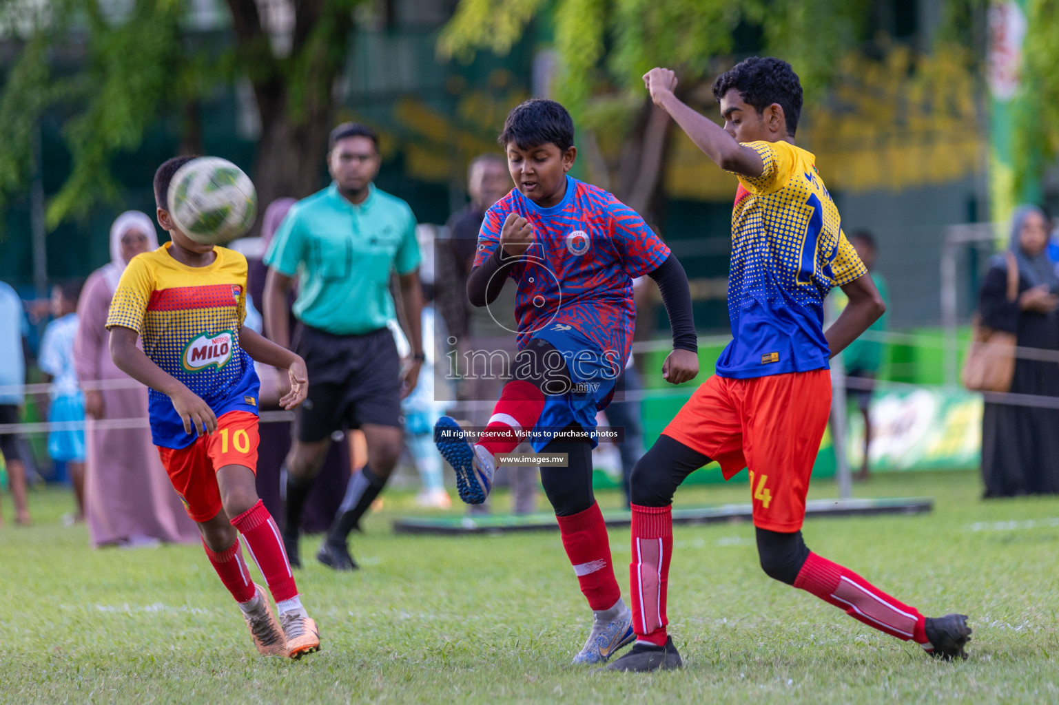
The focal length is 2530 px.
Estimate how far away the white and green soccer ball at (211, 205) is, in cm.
850.8
